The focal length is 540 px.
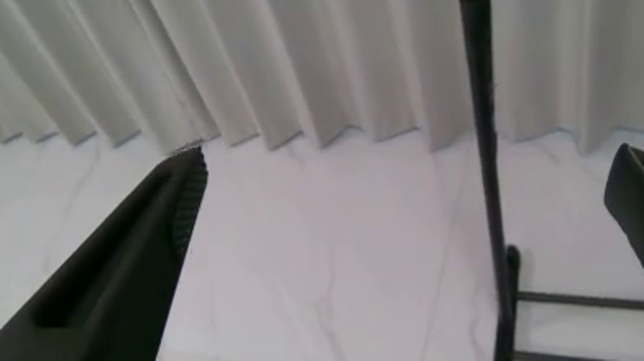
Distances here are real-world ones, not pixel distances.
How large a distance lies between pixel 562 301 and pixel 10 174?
199.9cm

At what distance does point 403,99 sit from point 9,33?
1338 millimetres

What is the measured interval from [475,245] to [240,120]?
2.932 feet

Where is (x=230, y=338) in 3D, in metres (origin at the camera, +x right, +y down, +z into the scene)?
(-0.213, 0.378, 1.291)

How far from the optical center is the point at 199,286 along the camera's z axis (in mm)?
1440

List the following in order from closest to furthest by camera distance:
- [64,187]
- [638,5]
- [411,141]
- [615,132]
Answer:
[638,5] < [615,132] < [411,141] < [64,187]

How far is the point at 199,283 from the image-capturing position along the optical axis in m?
1.449

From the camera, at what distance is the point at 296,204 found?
1576 mm

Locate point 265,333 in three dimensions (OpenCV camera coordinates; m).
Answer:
(-0.129, 0.362, 1.272)

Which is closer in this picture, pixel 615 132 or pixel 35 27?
pixel 615 132

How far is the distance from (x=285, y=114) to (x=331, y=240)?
0.497 meters

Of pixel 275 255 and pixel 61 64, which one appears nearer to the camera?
pixel 275 255

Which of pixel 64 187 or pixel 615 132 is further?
pixel 64 187

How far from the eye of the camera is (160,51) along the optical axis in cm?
167.5

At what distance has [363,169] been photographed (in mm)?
1603

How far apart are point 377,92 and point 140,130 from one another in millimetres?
978

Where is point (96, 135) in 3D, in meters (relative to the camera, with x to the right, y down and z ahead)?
(-0.878, -0.177, 2.163)

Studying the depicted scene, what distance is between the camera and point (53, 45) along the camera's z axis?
1.800 metres

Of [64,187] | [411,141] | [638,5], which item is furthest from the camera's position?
[64,187]

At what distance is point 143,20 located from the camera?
1.609 meters

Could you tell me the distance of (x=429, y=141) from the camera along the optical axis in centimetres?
156.8

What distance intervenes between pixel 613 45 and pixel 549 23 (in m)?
0.161

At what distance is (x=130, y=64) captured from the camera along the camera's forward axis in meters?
1.735
